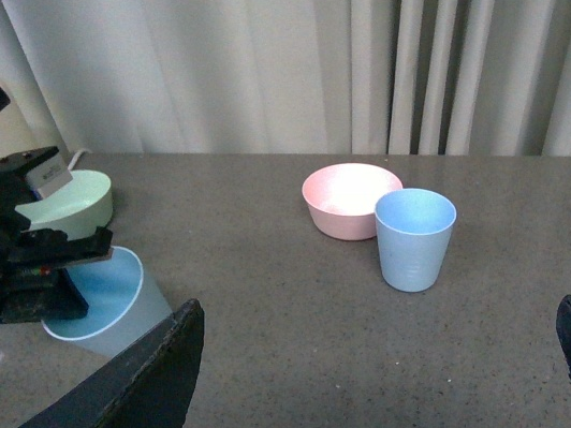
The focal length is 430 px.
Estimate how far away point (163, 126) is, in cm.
69.6
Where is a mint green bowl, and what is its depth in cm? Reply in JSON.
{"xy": [89, 208], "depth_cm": 49.8}
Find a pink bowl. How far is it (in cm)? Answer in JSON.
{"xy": [341, 192], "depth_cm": 56.1}
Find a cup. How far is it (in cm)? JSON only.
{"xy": [415, 218], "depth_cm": 44.2}
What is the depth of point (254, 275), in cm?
44.8
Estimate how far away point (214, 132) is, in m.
0.699
